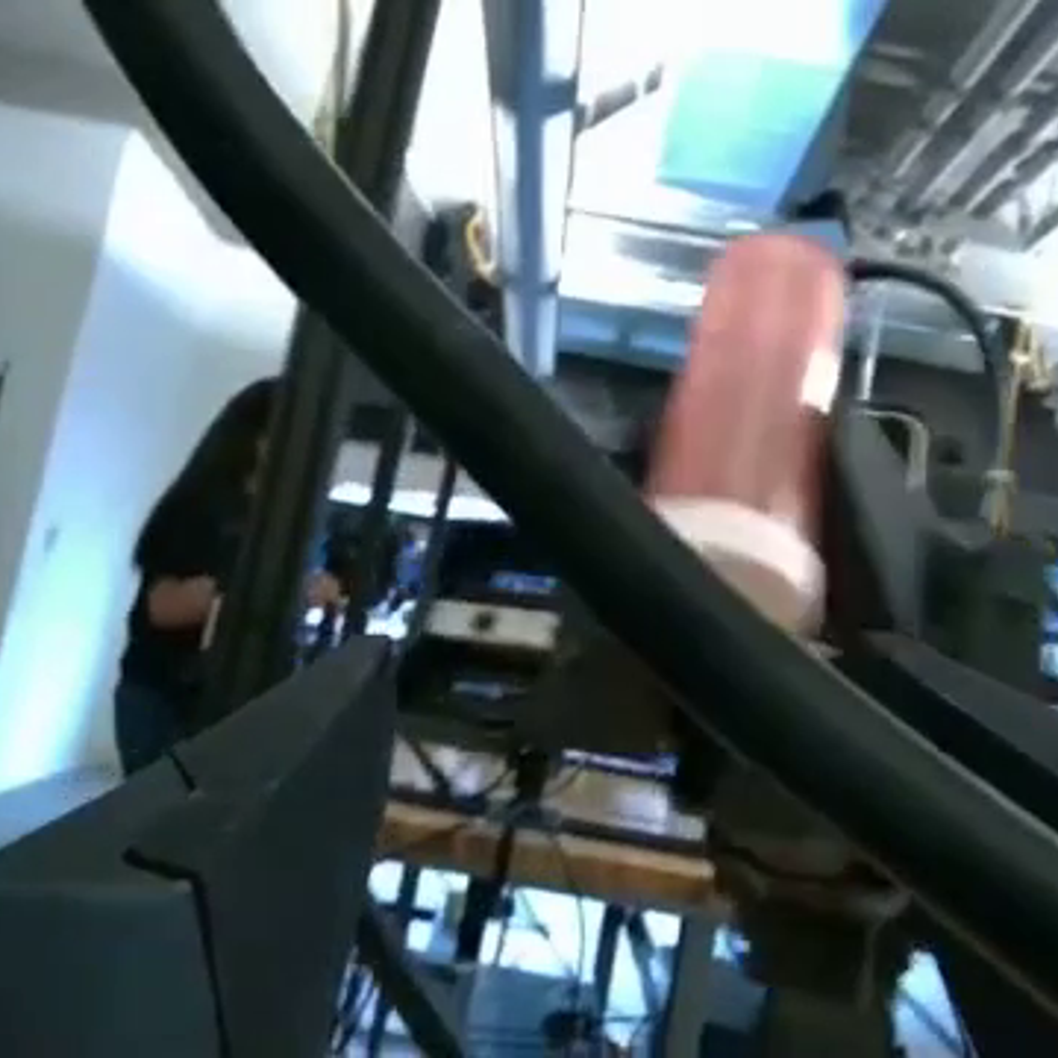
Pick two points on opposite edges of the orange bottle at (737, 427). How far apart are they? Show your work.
Actual size: about 2.4 cm
Edge pixels: (661, 422), (825, 434)
Size in pixels = sqrt((825 - 661)^2 + (434 - 422)^2) = 164 px
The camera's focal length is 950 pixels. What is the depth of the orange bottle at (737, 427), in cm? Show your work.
Depth = focal length * actual size / size in pixels = 950 * 2.4 / 164 = 13.9 cm
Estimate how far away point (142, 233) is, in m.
4.153
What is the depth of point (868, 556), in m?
0.133
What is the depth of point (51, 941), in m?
0.044
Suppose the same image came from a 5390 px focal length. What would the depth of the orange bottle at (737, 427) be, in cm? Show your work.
Depth = focal length * actual size / size in pixels = 5390 * 2.4 / 164 = 78.9 cm
